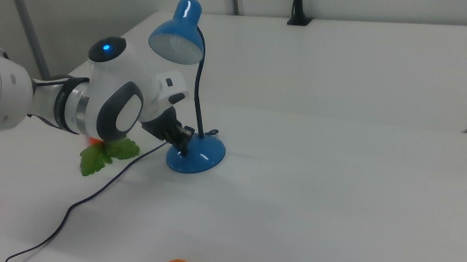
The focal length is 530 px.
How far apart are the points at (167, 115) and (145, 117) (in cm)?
5.3
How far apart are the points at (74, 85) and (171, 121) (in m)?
0.22
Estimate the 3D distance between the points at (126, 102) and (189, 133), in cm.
22.0
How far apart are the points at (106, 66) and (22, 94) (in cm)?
20.0
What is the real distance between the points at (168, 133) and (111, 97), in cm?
22.8
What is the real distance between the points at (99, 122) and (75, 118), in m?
0.05
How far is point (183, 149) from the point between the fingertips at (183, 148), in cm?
1.9
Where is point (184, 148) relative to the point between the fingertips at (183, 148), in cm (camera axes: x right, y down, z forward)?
0.6, -0.1, -2.5
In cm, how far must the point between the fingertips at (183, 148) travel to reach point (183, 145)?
6.2
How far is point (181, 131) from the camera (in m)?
1.11
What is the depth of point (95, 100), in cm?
90.7
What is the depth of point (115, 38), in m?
0.94
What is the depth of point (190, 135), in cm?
111.4
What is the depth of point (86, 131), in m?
0.93
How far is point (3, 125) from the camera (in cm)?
72.8
